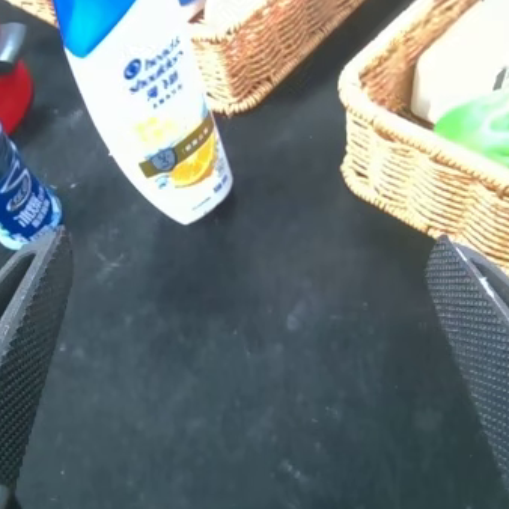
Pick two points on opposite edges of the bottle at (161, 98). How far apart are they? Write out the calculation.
True size ≈ 5.7 cm
Opposite edges: (93, 119), (202, 86)
Apparent size = √((202 - 93)² + (119 - 86)²) = 114 px
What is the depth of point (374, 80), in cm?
25.9
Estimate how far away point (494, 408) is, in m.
0.10
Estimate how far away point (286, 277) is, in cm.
27.6
